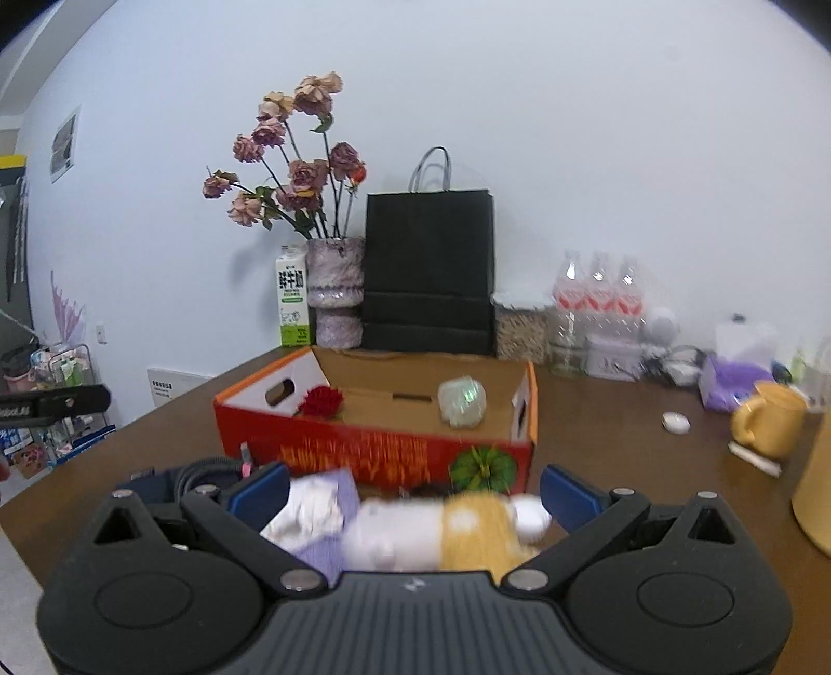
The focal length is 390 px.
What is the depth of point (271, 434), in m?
0.35
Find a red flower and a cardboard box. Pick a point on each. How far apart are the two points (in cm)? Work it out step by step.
Red flower: at (321, 402), depth ~ 49.6 cm
Cardboard box: at (390, 434), depth ~ 32.3 cm
Offset in the image plane ~ 10.4 cm
Depth offset = 49.6 - 32.3 = 17.3 cm
Straight-line distance = sqrt(offset in the image plane**2 + depth offset**2) = sqrt(10.4**2 + 17.3**2) = 20.2 cm
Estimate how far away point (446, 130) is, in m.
0.71
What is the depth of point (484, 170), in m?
0.72
